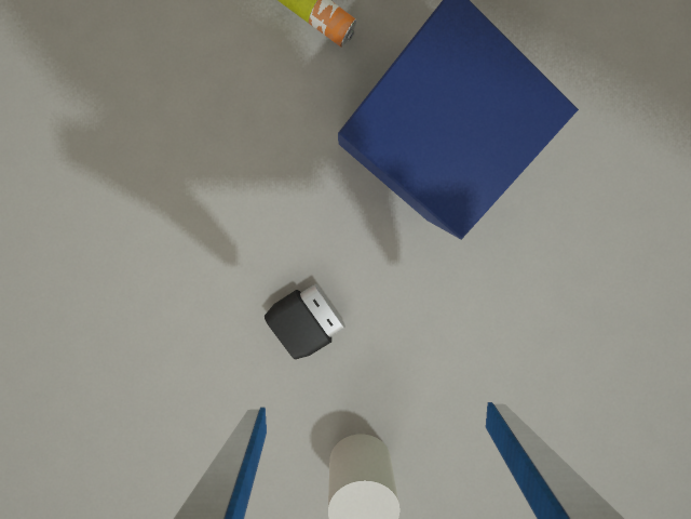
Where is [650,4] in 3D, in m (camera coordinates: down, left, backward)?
(-0.096, -0.116, -0.147)

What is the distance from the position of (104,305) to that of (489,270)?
0.17m

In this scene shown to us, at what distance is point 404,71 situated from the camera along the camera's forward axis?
0.348 ft

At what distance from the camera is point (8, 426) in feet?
0.60

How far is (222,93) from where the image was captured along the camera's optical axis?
15.2cm

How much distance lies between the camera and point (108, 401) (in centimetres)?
18.0

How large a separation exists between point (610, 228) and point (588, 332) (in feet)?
0.16

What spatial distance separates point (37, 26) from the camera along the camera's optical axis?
14.5cm

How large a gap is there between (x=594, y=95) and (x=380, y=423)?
0.550ft

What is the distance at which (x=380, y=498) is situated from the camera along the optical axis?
0.524 ft

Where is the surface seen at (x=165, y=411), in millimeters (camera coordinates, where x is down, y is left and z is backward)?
(71, 84, -182)

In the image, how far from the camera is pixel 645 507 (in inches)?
7.81

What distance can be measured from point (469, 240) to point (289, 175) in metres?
0.08

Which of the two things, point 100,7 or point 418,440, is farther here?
point 418,440

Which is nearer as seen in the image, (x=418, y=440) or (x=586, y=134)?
(x=586, y=134)

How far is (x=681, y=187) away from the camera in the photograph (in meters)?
0.16
